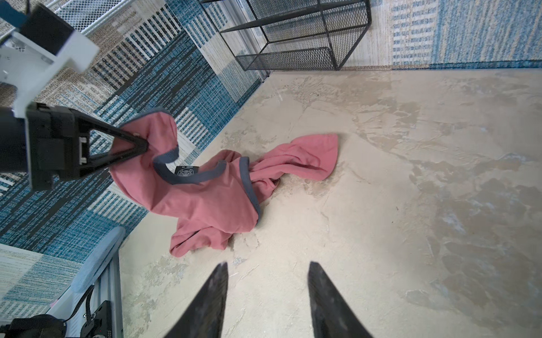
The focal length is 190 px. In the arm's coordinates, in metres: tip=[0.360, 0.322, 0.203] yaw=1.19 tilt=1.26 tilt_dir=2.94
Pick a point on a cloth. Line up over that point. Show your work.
Cloth: at (215, 198)
Going straight down, the gripper lands at: (344, 319)
Error right in the picture ≈ -0.137 m
Error up in the picture ≈ 0.138 m
Picture right, in the arm's axes = (cos(yaw), sin(yaw)) = (cos(1.19), sin(1.19)) = (0.372, 0.928)
Picture up, in the arm's axes = (-sin(yaw), cos(yaw)) = (-0.928, 0.372)
Move = error right × picture right + error up × picture up = -0.137 × (0.372, 0.928) + 0.138 × (-0.928, 0.372) = (-0.179, -0.076) m
Target = tip + move = (0.360, 0.322) + (-0.179, -0.076) = (0.181, 0.246) m
Distance to move = √((-0.179)² + (-0.076)²) = 0.194 m
Lined up before the move (within 0.02 m)? 0.194 ≥ 0.02, so no
